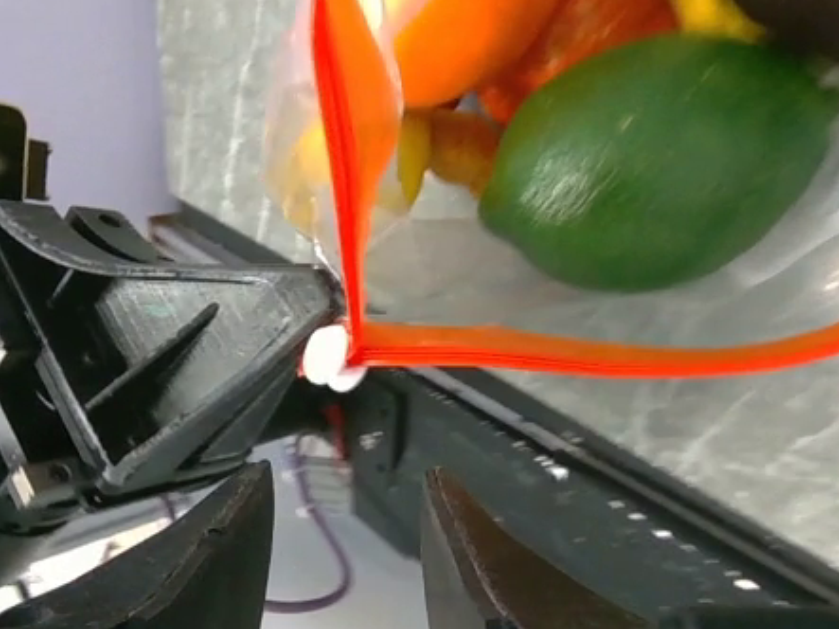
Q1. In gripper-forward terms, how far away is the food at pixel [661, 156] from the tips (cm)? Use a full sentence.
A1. Only counting the approach direction, the food at pixel [661, 156] is forward of the fingertip plane by 8.7 centimetres.

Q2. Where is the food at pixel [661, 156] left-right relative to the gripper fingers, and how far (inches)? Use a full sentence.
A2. The left/right gap between the gripper fingers and the food at pixel [661, 156] measures 3.1 inches to the right.

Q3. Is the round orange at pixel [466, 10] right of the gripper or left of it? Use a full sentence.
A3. The lateral correction needed for the round orange at pixel [466, 10] is to the right.

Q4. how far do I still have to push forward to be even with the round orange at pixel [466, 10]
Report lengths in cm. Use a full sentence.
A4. The round orange at pixel [466, 10] lies ahead of the gripper tips, along the gripper axis, by 13.2 centimetres.

